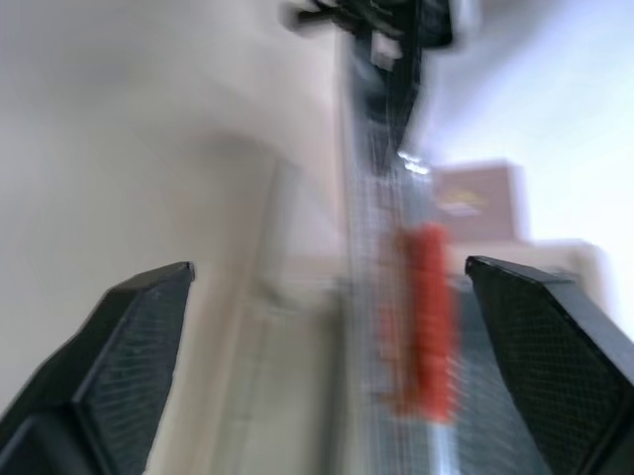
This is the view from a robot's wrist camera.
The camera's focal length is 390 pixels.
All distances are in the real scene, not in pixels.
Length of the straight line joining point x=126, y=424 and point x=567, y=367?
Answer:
7.3 cm
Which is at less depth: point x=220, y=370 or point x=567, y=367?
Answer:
Point x=567, y=367
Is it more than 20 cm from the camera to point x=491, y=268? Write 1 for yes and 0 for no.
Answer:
0
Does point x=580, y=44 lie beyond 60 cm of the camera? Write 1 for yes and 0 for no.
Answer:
1
